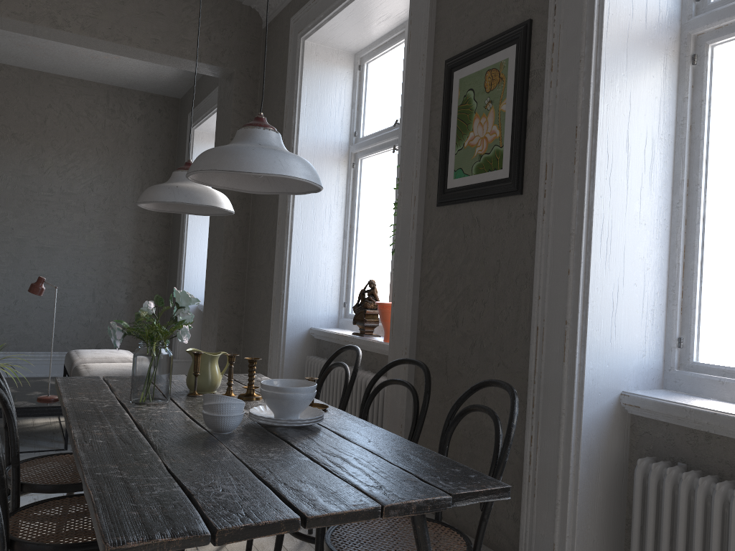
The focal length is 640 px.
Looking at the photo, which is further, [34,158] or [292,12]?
[34,158]

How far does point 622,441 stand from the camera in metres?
2.01

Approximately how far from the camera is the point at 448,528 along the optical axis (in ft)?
6.55

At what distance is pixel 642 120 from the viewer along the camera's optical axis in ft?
6.69

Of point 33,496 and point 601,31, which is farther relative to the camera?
point 33,496

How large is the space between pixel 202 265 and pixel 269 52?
285cm

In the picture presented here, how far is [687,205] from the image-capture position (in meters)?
2.10

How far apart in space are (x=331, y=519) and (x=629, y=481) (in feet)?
3.79

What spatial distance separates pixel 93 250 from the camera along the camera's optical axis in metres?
7.10

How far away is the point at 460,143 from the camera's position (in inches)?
100

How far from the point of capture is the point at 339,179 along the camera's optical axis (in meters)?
4.26

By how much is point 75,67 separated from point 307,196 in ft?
13.4

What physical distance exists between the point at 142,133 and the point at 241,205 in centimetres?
323

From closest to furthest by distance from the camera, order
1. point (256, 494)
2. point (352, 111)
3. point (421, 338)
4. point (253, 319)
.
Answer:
point (256, 494) < point (421, 338) < point (352, 111) < point (253, 319)

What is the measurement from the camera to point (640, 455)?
6.52 ft

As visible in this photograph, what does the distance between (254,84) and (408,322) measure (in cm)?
296

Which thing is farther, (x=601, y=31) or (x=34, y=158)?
(x=34, y=158)

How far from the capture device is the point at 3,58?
649 cm

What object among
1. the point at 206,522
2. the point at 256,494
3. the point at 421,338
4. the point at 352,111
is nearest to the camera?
the point at 206,522

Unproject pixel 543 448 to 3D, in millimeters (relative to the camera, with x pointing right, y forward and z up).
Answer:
(471, 2012, -546)

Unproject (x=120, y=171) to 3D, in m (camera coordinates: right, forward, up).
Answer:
(-3.12, 7.24, 1.19)

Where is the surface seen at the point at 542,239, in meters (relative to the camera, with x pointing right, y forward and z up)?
(0.48, 2.07, 0.12)

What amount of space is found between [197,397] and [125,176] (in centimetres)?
561
